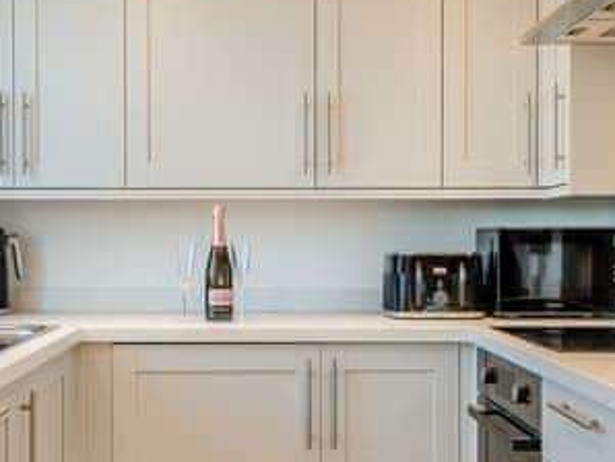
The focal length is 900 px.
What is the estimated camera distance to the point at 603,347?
1.97m

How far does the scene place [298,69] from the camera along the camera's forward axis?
108 inches

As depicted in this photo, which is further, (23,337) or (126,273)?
(126,273)

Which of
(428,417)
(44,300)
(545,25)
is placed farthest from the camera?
(44,300)

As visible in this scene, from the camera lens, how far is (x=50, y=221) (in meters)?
2.97

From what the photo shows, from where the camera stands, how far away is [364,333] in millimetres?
2427

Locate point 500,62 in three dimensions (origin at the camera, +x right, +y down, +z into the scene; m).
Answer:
(0.58, -0.50, 2.77)

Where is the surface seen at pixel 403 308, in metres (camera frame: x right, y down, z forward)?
(0.29, 0.24, 2.76)

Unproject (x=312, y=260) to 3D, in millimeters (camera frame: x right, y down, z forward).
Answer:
(15, 102, 3021)

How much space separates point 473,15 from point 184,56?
0.88m

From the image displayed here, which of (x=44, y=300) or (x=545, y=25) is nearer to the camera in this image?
(x=545, y=25)

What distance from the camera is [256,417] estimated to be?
7.93 ft

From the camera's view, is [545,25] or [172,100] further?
[172,100]

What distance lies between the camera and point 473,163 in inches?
109

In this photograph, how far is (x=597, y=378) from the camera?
156 centimetres

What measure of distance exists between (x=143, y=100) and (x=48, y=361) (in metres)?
0.94

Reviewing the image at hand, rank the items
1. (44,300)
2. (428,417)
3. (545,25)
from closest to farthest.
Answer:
1. (545,25)
2. (428,417)
3. (44,300)

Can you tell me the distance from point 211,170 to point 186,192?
0.33 feet

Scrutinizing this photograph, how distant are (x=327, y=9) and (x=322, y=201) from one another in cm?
62

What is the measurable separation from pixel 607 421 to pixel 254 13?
1.68m

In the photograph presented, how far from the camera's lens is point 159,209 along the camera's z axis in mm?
3002

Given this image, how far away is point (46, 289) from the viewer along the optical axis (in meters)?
2.96

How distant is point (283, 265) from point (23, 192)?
2.86 feet
